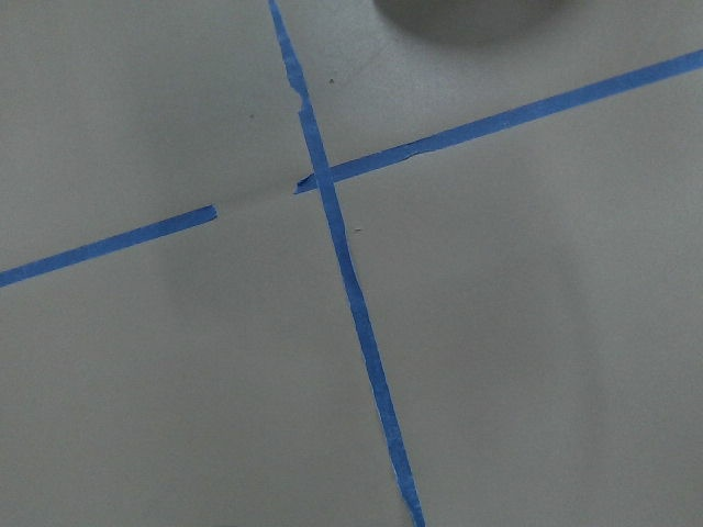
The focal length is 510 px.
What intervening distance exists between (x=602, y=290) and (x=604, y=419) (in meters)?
0.073

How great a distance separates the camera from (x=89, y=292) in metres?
0.331

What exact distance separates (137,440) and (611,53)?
37.1 centimetres

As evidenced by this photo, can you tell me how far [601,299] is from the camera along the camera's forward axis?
11.34 inches

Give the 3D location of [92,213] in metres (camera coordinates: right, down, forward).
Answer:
(-0.171, -0.032, 0.334)

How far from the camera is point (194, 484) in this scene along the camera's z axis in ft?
1.030

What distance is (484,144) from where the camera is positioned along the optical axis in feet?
0.990

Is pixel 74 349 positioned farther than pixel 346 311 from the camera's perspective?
Yes

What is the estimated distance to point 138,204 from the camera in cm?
33.0

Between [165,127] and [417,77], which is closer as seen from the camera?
[417,77]

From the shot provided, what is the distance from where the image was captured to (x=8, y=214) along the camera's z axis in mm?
342

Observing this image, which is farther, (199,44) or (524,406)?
(199,44)

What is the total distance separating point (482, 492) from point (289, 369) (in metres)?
0.133

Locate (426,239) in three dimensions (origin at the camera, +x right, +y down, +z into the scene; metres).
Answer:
(0.044, -0.013, 0.303)

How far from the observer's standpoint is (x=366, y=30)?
0.316 metres

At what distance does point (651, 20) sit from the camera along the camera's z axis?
0.293 meters

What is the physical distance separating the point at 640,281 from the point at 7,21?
0.446 m

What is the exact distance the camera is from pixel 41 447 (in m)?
0.329

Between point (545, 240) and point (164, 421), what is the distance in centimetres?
25.7

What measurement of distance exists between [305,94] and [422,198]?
98mm

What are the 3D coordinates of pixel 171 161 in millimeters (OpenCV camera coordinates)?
(-117, -65, 328)
